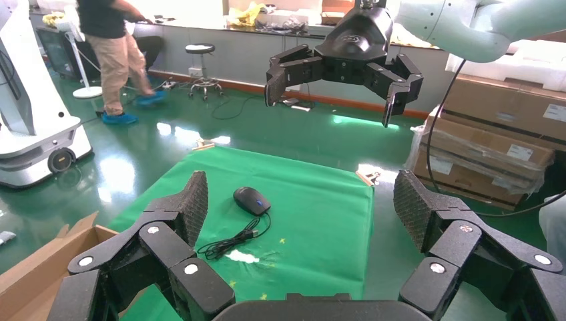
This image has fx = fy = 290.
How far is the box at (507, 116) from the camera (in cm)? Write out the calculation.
Actual size ≈ 28.0 cm
Edges: (503, 135), (516, 82)
Size in the image = √((516 - 503)² + (135 - 82)²) = 55 px
Depth = focal length × actual size / size in the image = 290 × 28.0 / 55 = 147.6 cm
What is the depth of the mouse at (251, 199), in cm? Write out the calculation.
Actual size ≈ 5.7 cm
Edges: (243, 209), (259, 192)
Size in the image = √((259 - 243)² + (209 - 192)²) = 23 px
Depth = focal length × actual size / size in the image = 290 × 5.7 / 23 = 71.9 cm
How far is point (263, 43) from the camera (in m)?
3.272
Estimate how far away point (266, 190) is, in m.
0.787
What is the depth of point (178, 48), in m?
3.725
